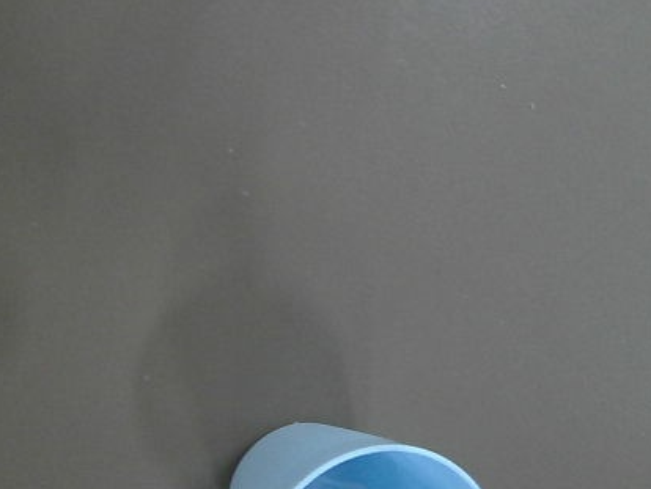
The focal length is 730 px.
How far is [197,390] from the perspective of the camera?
0.264 m

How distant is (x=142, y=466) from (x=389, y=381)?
3.87 inches

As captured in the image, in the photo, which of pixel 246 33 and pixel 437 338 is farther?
pixel 437 338

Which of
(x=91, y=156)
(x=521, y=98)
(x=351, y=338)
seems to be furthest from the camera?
(x=521, y=98)

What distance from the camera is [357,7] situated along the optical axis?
288 millimetres

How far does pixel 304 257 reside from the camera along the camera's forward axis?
0.913 feet

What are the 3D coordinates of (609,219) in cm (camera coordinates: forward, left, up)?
(32.1, -12.5, 1.1)

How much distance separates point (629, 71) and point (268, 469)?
0.235 metres

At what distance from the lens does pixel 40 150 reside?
0.251 meters

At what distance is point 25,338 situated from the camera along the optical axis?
247mm

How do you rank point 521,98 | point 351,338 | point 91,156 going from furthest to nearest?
point 521,98 > point 351,338 > point 91,156

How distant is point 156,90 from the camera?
26.4 cm

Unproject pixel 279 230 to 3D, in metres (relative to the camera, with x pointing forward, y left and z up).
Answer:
(0.276, 0.017, 0.005)

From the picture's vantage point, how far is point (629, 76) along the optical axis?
327mm

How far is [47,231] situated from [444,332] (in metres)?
0.154

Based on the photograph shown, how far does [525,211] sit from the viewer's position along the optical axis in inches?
12.15

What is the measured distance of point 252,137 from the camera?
27.4 cm

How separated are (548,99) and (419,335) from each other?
115mm

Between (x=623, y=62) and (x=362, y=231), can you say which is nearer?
(x=362, y=231)

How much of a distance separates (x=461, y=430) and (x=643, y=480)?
0.321 feet

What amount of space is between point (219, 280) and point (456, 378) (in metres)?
0.105

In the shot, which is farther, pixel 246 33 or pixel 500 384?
pixel 500 384

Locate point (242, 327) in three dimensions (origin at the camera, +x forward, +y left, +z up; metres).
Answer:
(0.270, 0.031, -0.031)
